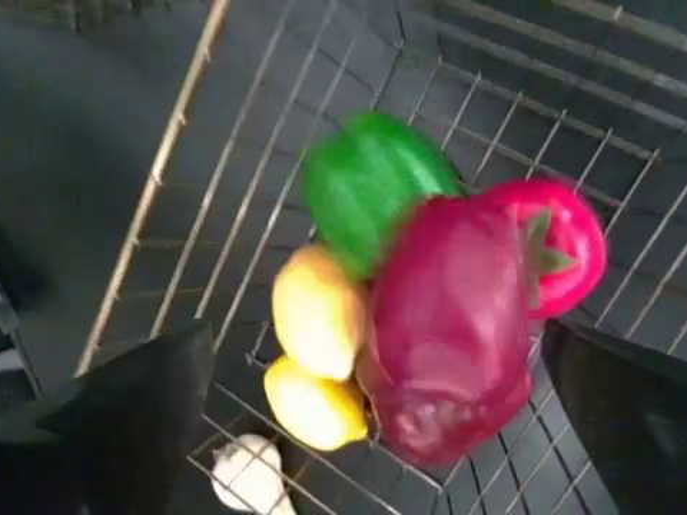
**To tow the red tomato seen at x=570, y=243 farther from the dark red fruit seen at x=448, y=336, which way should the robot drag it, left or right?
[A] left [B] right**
[B]

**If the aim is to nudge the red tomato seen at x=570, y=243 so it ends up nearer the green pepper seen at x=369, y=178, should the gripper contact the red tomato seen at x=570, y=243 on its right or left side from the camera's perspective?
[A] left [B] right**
[B]

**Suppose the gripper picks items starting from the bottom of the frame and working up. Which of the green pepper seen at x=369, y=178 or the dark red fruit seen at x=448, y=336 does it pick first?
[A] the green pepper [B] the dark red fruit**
[B]

